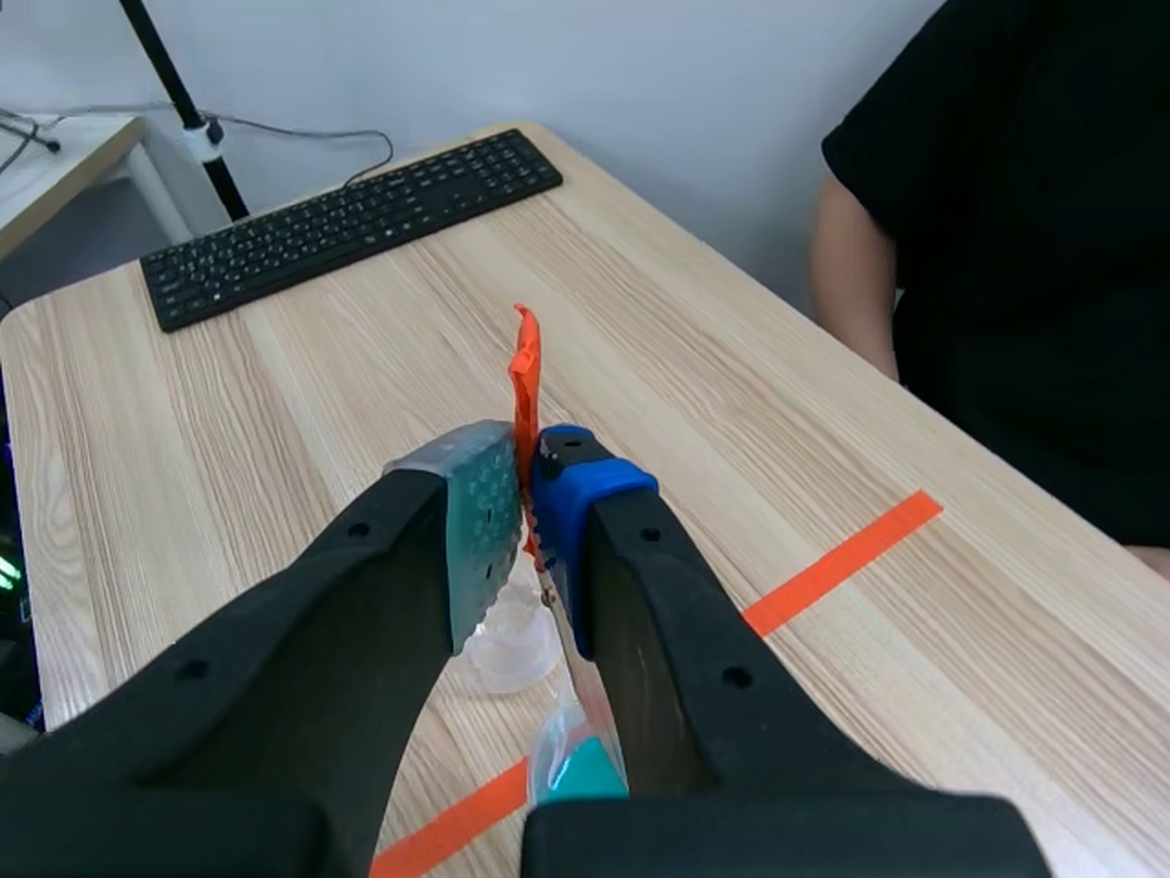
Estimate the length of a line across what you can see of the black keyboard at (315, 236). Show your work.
Real size ≈ 41.7 cm
Edge pixels: (149, 297), (541, 154)
Size in the image = √((541 - 149)² + (297 - 154)²) = 417 px
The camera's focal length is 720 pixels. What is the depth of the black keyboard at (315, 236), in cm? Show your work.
Distance from the camera = focal length · real size / size in the image = 720 · 41.7 / 417 = 72.0 cm
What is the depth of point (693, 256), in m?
0.668
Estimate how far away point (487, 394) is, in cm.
57.5
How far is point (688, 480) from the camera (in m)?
0.508
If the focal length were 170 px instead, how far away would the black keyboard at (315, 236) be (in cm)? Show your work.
Distance from the camera = focal length · real size / size in the image = 170 · 41.7 / 417 = 17.0 cm
